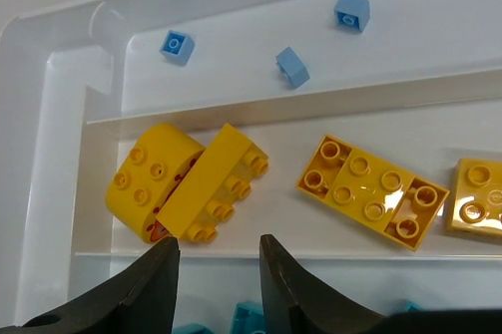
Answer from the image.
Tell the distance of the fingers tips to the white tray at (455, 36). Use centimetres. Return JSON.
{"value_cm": 16.5}
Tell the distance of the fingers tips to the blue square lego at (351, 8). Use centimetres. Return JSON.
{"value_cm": 14.9}
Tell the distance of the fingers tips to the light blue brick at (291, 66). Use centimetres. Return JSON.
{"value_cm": 11.6}
